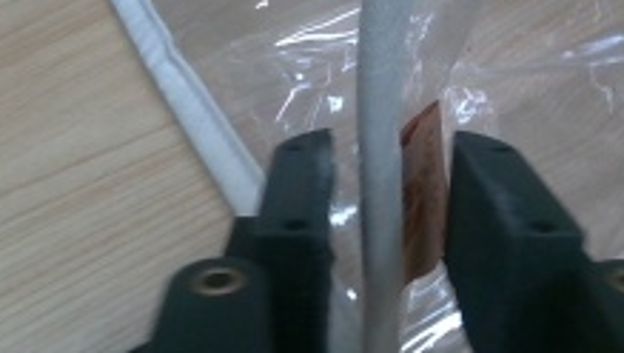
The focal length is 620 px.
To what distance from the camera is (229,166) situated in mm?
160

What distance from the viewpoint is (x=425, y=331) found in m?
0.122

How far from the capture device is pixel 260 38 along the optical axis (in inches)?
7.30

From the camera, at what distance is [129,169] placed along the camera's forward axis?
163 millimetres

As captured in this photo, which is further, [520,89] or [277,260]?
[520,89]

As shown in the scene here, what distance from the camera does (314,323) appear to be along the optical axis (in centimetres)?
7.9

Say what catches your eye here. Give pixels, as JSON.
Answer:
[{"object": "rope handle", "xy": [400, 38]}]

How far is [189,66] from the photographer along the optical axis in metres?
0.181

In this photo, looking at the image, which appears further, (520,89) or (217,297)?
(520,89)

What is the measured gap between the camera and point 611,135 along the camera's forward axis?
0.159m

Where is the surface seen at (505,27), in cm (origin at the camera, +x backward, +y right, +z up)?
(-18.2, 5.8, 4.5)

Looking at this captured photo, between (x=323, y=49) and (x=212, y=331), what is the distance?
12.9 cm

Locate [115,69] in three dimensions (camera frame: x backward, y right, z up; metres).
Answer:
(-0.182, -0.057, 0.031)

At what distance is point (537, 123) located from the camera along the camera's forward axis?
16.3 cm

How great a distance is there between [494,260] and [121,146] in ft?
0.383

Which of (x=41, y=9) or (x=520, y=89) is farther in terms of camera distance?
(x=41, y=9)

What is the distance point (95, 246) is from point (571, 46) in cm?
14.1

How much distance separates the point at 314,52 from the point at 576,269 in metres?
0.122
